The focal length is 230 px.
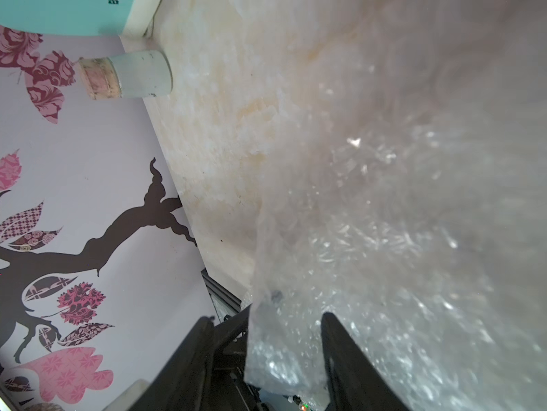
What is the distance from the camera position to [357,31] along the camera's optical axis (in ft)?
0.49

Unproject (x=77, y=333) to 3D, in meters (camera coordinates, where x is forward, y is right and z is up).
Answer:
(0.521, -0.449, -0.272)

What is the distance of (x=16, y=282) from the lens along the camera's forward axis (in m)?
0.45

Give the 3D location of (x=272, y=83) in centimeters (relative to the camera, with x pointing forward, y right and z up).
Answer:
(21.6, -0.1, 10.9)

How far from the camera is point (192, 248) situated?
0.68 m

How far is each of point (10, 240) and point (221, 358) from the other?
0.54 meters

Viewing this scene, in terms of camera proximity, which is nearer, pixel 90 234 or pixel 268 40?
pixel 268 40

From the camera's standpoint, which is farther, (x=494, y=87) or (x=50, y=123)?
(x=50, y=123)

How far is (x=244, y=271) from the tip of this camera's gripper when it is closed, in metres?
0.34

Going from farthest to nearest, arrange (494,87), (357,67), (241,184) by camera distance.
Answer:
(241,184) → (357,67) → (494,87)

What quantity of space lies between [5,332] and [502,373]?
2.466 ft

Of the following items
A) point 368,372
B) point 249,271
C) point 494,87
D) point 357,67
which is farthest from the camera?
point 249,271

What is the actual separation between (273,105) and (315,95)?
5.3 centimetres

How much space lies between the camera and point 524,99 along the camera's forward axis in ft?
0.36

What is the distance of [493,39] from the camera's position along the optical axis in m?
0.11

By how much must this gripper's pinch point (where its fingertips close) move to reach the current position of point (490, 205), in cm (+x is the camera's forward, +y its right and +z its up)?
(3.6, 12.4, 4.8)

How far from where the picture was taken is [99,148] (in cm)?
51.5

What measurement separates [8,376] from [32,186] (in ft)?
1.17

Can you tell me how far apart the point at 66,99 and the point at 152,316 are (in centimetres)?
52.6

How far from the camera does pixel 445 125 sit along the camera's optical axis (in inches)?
5.24

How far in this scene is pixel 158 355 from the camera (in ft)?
2.12

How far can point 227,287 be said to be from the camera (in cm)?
54.6

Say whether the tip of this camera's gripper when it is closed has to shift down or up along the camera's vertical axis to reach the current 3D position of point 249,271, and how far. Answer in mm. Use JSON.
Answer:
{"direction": "down", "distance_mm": 62}

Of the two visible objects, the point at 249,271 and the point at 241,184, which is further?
the point at 249,271

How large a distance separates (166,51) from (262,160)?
249mm

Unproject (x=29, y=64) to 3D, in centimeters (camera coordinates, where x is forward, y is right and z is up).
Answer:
(43.3, -48.2, 26.0)

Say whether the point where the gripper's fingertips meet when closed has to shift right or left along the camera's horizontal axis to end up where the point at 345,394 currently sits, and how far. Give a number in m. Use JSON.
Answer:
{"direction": "right", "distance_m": 0.025}
